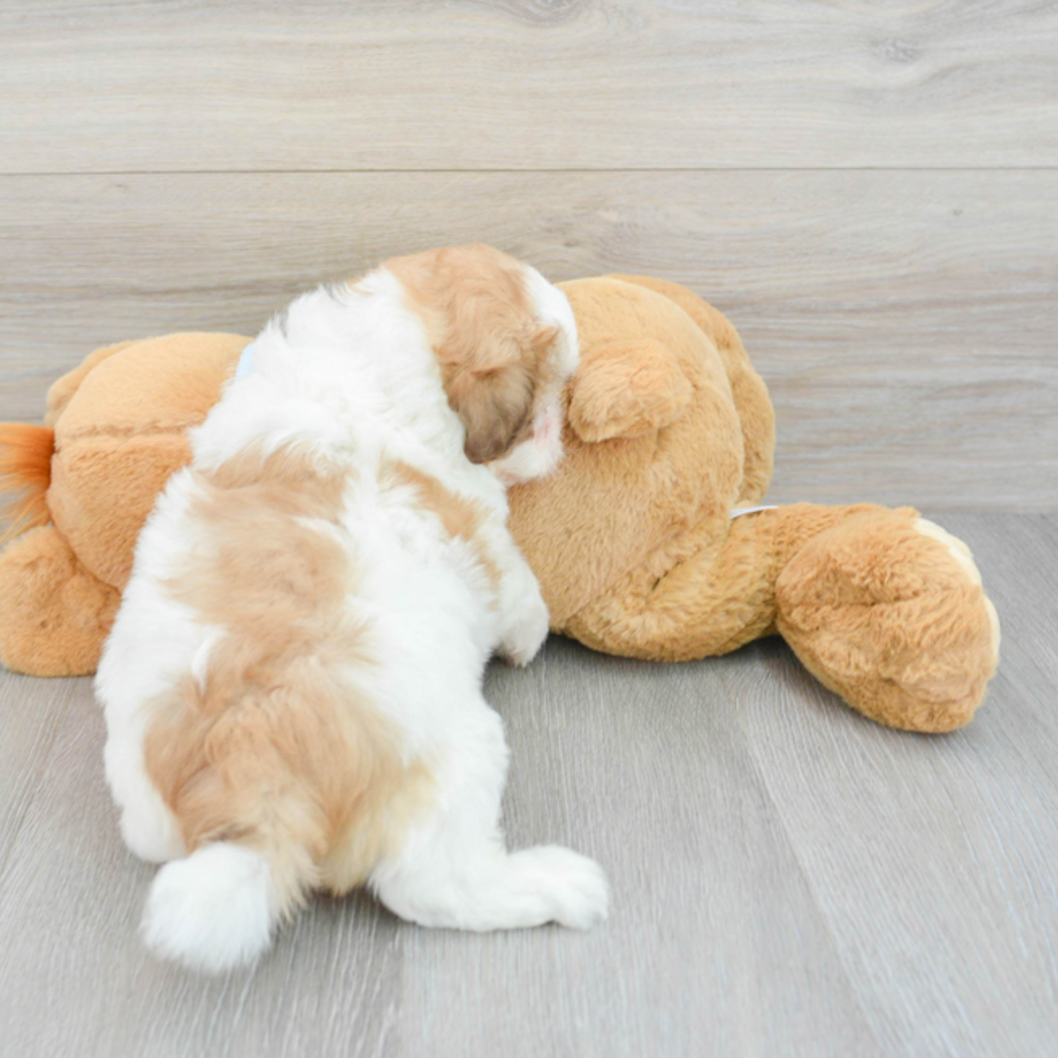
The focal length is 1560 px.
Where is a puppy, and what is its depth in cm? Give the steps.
Pixel: (348, 619)
Endpoints: (256, 958), (435, 251)
Size in pixels = √((435 − 256)² + (958 − 251)²) = 729 px
Real size ≈ 27.5 cm
Depth = focal length × real size / size in pixels = 1560 × 27.5 / 729 = 58.8 cm
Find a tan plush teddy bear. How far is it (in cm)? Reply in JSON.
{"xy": [579, 527], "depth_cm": 68.3}
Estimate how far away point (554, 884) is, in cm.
58.0
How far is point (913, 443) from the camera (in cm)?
84.3
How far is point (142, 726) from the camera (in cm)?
57.3
